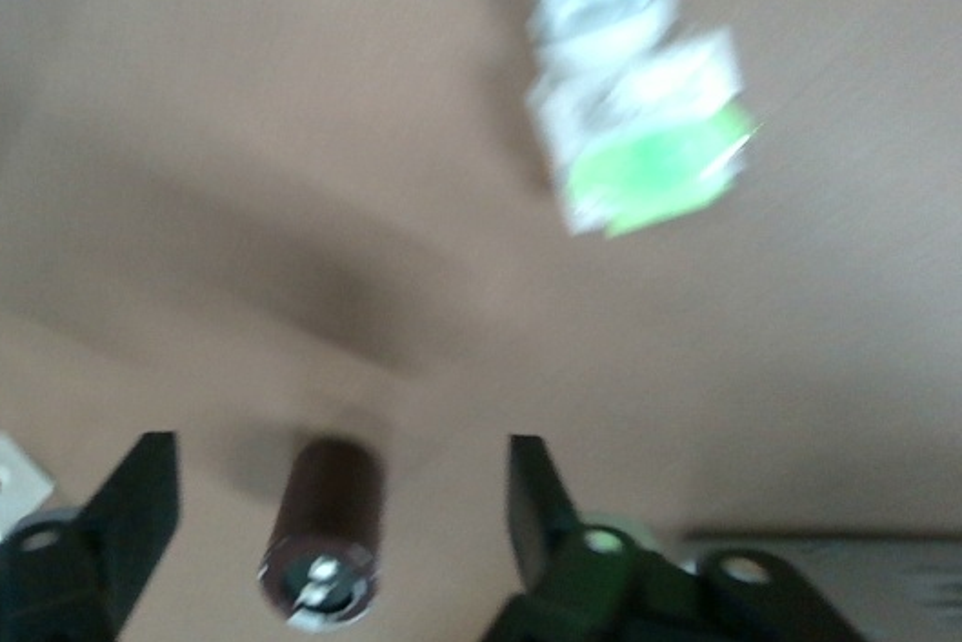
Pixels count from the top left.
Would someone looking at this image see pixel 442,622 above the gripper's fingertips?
No
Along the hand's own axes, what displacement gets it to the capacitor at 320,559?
6 millimeters left, 22 millimeters down and 7 millimeters forward
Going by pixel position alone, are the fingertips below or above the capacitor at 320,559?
Above
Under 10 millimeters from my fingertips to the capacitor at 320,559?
No
